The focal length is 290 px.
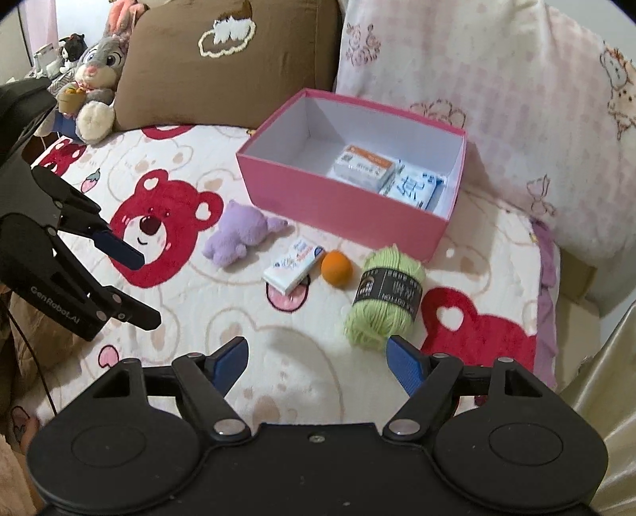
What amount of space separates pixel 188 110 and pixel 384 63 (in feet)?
1.326

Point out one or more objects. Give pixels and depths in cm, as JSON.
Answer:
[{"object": "brown pillow", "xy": [223, 64], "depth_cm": 43.0}, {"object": "orange ball", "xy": [336, 268], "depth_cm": 38.8}, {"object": "small white carton", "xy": [294, 263], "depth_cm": 40.2}, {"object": "pink pillow", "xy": [496, 99], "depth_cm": 32.6}, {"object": "pink box", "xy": [338, 202], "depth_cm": 37.1}, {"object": "purple plush", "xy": [238, 234], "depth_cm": 41.7}]

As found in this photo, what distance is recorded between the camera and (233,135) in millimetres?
553

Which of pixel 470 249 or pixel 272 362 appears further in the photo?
pixel 470 249

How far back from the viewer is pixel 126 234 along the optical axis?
0.461m

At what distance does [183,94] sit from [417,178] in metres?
0.500

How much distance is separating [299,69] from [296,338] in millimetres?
433

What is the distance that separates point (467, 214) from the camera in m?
0.448

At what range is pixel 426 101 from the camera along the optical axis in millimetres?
385

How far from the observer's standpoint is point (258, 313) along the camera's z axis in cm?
38.7

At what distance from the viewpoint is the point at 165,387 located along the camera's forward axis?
0.268 ft

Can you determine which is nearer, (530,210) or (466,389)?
(466,389)

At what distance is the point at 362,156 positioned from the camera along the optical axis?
47.2 cm

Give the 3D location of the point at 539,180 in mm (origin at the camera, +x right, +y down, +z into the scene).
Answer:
(376, -162, 376)

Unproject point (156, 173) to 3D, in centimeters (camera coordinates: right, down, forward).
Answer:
(-33.2, -21.4, 52.8)

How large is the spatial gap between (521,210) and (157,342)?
635 mm

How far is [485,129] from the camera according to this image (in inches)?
14.64

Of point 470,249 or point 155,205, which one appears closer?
point 470,249
